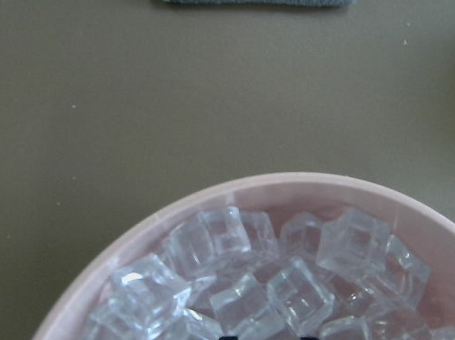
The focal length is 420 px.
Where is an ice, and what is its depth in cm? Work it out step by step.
Location: (303, 301)
Endpoints: (281, 313), (319, 281)
Size in pixels = √((319 − 281)² + (313 − 281)²) = 50 px
Real size ≈ 2.2 cm
Distance from the camera = focal length × real size ÷ size in pixels = 420 × 2.2 ÷ 50 = 18.5 cm
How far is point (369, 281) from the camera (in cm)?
18.5
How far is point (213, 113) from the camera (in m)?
0.252
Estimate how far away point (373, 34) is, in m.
0.276
